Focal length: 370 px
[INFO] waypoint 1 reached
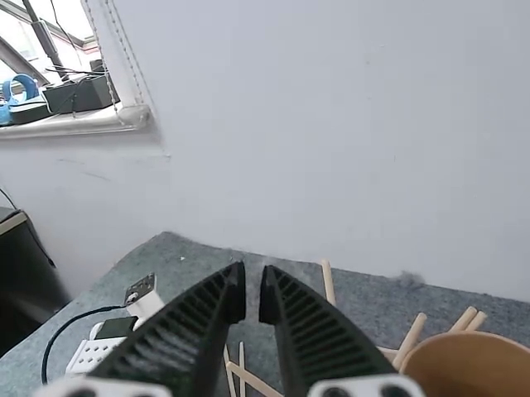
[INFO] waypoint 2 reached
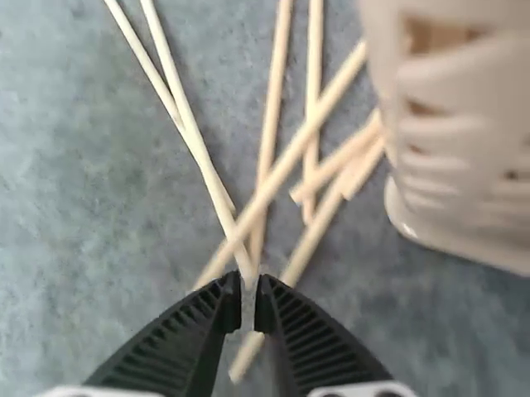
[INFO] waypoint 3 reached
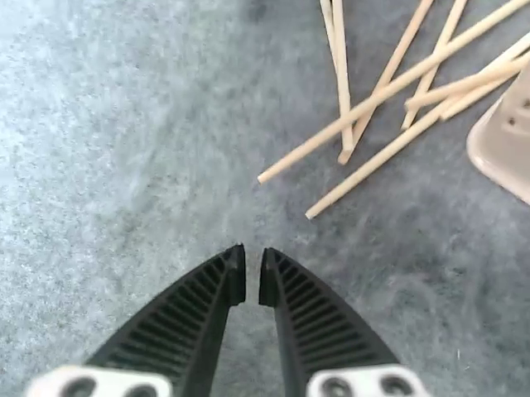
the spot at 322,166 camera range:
22.0 centimetres
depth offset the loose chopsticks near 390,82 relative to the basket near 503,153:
5.2 centimetres
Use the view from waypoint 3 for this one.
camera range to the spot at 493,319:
18.1 centimetres
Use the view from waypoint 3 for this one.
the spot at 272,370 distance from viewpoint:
20.3 centimetres
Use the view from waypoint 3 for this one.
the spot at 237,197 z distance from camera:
23.0 centimetres
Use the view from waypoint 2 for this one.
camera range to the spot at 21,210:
21.7 centimetres
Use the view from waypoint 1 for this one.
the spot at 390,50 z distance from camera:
36.6 centimetres
